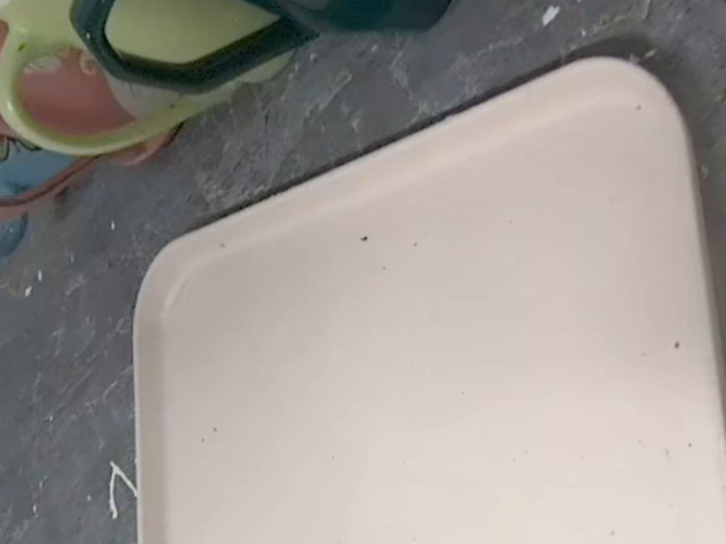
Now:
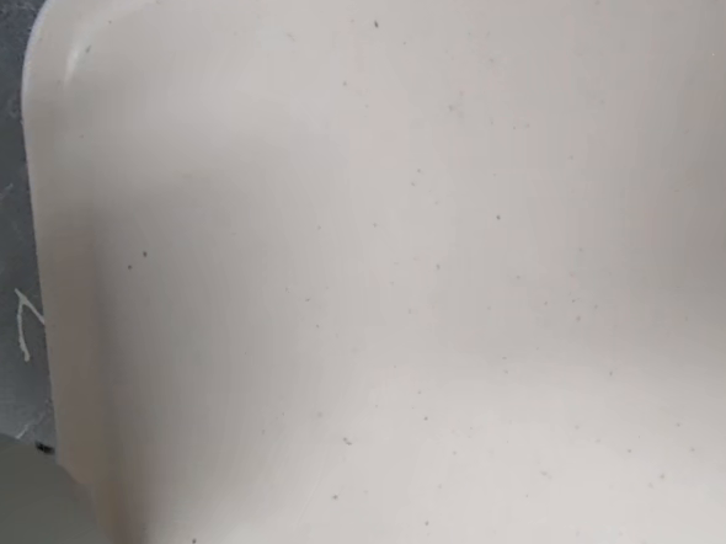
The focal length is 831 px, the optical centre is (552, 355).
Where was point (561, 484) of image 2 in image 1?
out of view
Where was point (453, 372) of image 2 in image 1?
[433, 504]
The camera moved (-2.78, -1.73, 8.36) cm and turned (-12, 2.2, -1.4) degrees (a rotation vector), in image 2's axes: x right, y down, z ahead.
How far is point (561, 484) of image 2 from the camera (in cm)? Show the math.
In image 1: out of view, so can't triangulate
Depth ≈ 18.8 cm
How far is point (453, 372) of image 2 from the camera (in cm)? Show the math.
In image 1: (433, 504)
Lens distortion: small, but non-square pixels can throw off triangulation
Depth ≈ 20.2 cm
